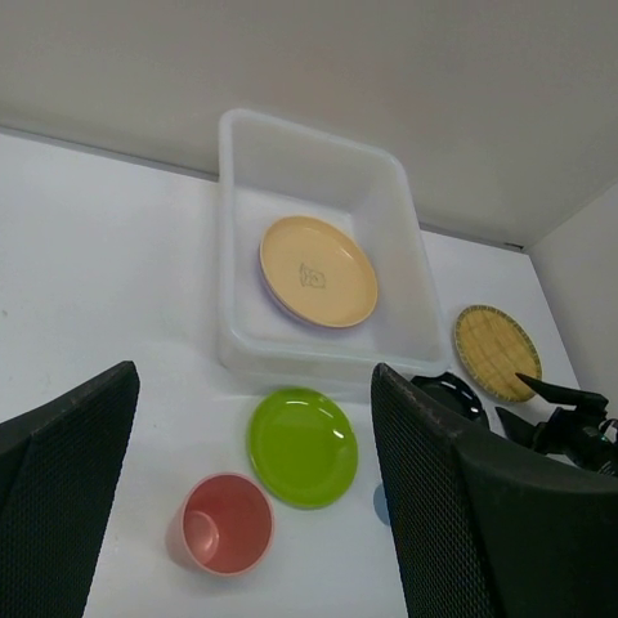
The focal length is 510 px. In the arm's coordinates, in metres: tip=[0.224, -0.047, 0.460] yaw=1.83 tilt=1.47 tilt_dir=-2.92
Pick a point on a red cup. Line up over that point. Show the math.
Red cup: pixel (222, 528)
Spot straight below the gripper: (94, 556)
Offset right in the image ≈ 0.116 m
Offset up in the image ≈ 0.029 m
Image right, in the arm's axes = (cos(yaw), sin(yaw)) = (cos(1.83), sin(1.83)) = (-0.256, 0.967)
Image up, in the arm's axes = (-sin(yaw), cos(yaw)) = (-0.967, -0.256)
Move = offset right × image right + offset up × image up = 0.116 × (-0.256, 0.967) + 0.029 × (-0.967, -0.256) = (-0.058, 0.105) m
Goal = tip + move = (0.224, -0.047) + (-0.058, 0.105) = (0.166, 0.058) m
Length of the move = √((-0.058)² + 0.105²) = 0.120 m
Already lined up (within 0.02 m)? 0.120 ≥ 0.02, so no
